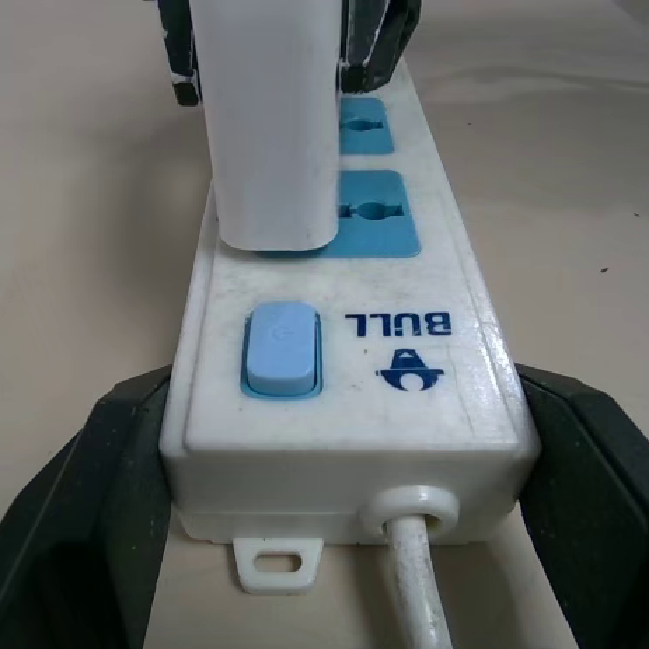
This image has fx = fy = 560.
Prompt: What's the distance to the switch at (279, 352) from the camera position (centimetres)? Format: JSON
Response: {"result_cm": 8.8}

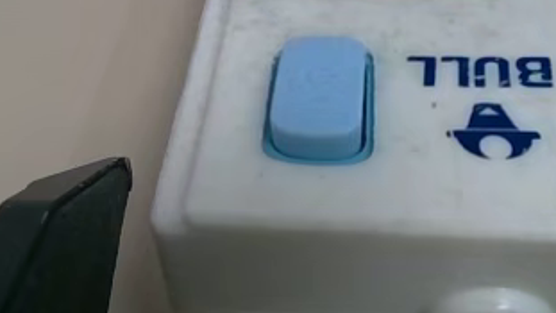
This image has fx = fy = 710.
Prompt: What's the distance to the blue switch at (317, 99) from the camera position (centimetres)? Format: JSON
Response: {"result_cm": 8.1}

